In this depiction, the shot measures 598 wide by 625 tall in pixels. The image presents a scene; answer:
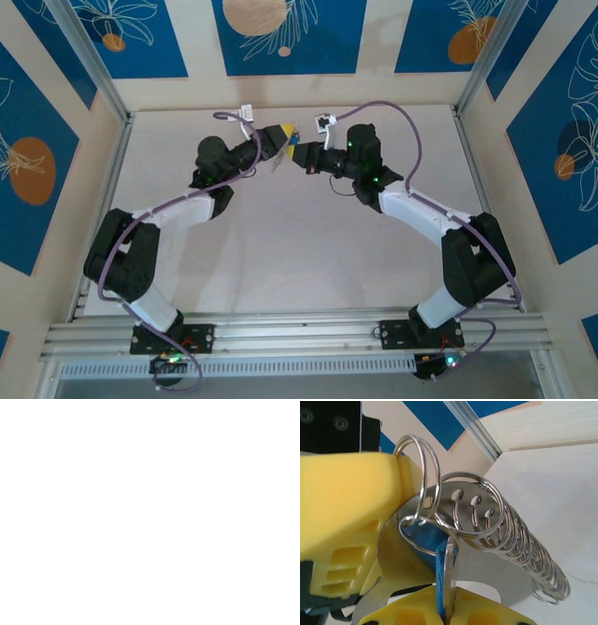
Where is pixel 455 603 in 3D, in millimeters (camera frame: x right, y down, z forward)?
(2, 32, 74)

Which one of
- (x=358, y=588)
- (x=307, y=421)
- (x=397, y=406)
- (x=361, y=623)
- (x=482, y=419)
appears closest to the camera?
(x=361, y=623)

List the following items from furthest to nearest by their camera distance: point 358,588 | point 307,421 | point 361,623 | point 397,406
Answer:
point 397,406 → point 307,421 → point 358,588 → point 361,623

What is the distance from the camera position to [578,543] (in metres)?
0.353

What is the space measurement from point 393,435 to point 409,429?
0.172 feet

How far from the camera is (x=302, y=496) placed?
61 millimetres

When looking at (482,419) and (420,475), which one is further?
(482,419)

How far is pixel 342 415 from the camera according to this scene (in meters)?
0.131

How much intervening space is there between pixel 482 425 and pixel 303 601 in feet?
2.444

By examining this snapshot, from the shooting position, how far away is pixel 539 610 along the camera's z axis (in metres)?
0.326

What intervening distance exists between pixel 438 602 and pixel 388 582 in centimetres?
3.5

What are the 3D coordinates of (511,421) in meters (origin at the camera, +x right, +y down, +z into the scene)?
(0.178, -0.258, 0.624)

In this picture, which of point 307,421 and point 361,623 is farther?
point 307,421

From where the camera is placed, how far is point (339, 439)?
0.429 ft

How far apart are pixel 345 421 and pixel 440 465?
23.63 inches

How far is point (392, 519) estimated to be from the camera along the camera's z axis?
0.061 m

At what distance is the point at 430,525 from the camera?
0.240 ft

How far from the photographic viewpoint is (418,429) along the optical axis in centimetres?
67.0

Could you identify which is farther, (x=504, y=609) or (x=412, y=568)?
(x=412, y=568)

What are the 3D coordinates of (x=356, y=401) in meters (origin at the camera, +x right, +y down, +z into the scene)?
(-0.057, -0.069, 0.135)

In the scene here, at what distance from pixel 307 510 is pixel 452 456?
70.2 centimetres

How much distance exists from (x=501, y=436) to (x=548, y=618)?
0.567m

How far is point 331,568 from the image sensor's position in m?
0.068
